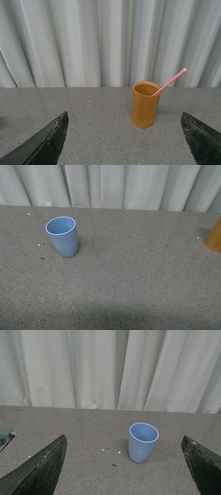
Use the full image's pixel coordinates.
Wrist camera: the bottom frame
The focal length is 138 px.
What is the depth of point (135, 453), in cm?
38.2
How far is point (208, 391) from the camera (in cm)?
63.4
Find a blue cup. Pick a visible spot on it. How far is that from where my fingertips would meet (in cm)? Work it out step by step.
Where the fingertips would meet: pixel (122, 443), depth: about 10.2 cm
Blue cup: pixel (142, 442), depth: about 34.4 cm
Forward = object depth - fingertip depth = 34.4 - 10.2 = 24.2 cm
Right of the fingertips: about 7.2 cm
Down from the fingertips: about 4.8 cm
Straight-line distance = sqrt(forward^2 + right^2 + down^2) = sqrt(24.2^2 + 7.2^2 + 4.8^2) = 25.7 cm
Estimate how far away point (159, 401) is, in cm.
62.6
